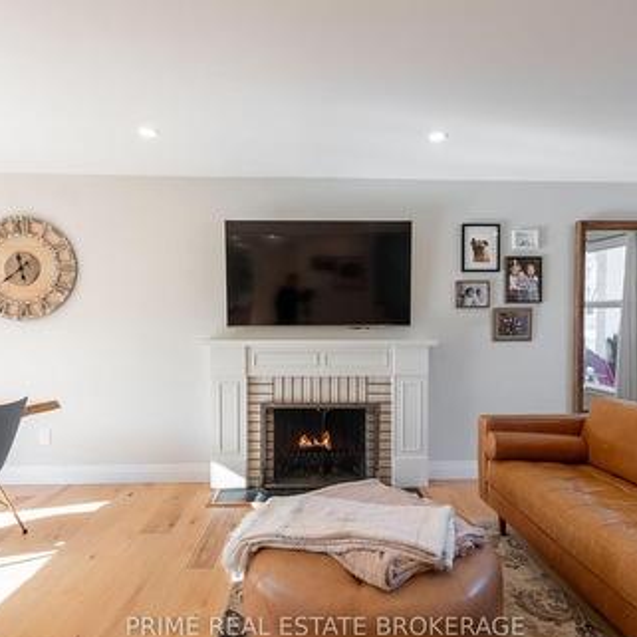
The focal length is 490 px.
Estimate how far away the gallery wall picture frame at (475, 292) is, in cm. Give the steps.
Edges: (454, 293), (491, 293)
True size ≈ 28.1 cm
Size in pixels = 491 - 454 = 37 px
Distance from the camera = focal length · true size / size in pixels = 490 · 28.1 / 37 = 372.1 cm
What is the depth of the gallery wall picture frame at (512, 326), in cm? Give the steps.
Edges: (491, 324), (533, 324)
True size ≈ 32.0 cm
Size in pixels = 533 - 491 = 42 px
Distance from the camera = focal length · true size / size in pixels = 490 · 32.0 / 42 = 373.3 cm
